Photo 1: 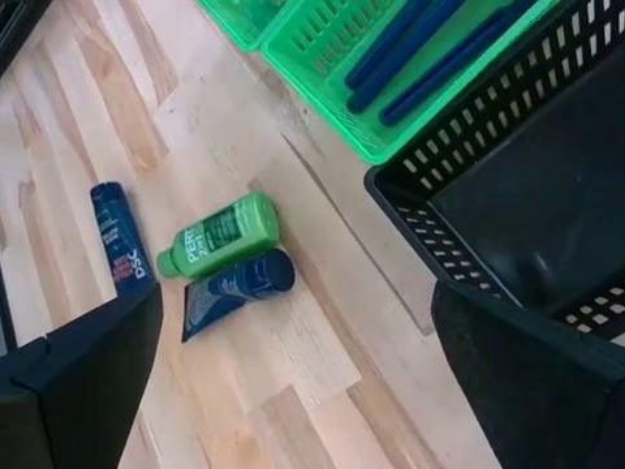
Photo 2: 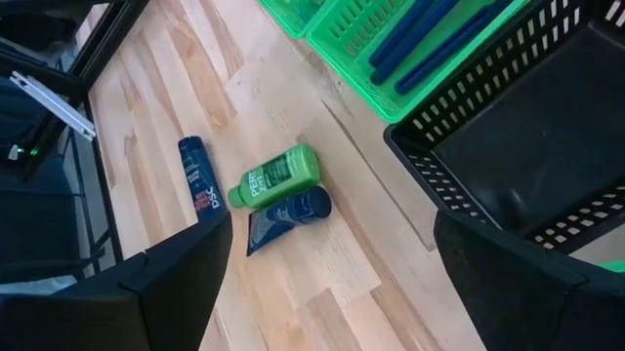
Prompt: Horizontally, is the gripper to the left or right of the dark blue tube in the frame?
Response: Right

